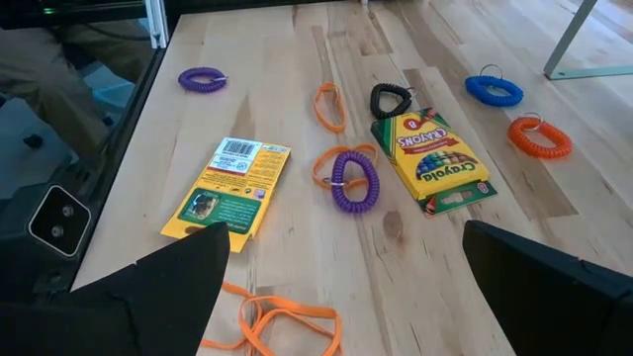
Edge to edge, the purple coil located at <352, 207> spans 0.041 metres.
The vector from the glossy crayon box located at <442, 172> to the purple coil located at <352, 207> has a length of 0.087 metres.
